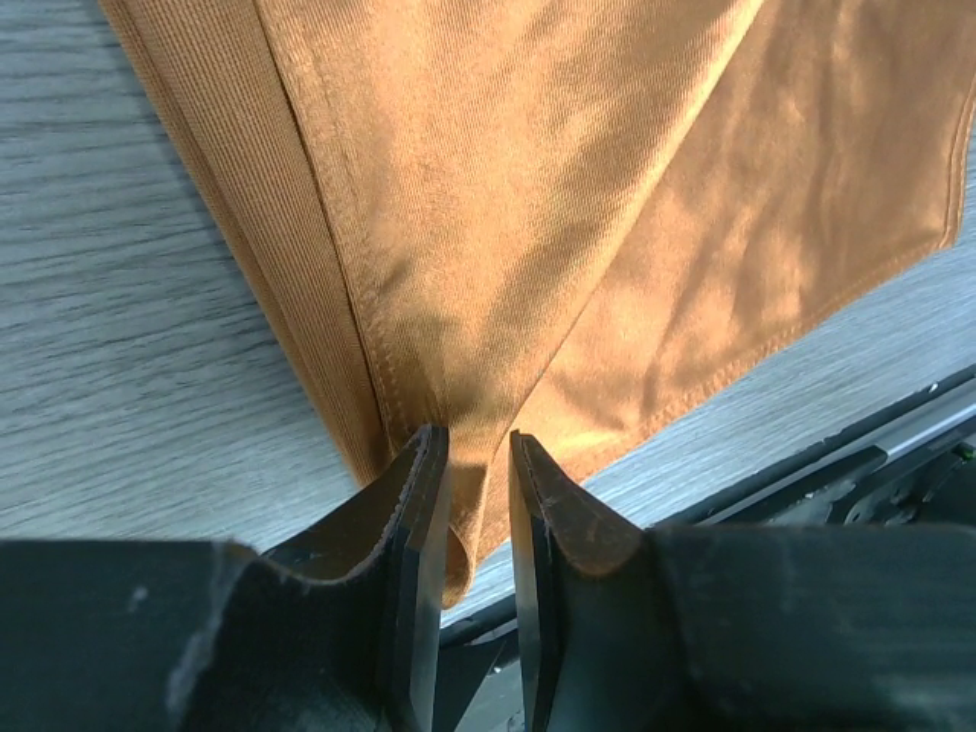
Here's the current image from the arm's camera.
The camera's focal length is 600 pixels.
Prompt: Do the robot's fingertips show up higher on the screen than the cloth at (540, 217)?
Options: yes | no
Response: no

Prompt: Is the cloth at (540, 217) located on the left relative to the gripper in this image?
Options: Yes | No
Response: No

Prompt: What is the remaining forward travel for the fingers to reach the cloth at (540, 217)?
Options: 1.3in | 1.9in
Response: 1.3in

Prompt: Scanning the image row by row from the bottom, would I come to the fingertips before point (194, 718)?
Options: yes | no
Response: no

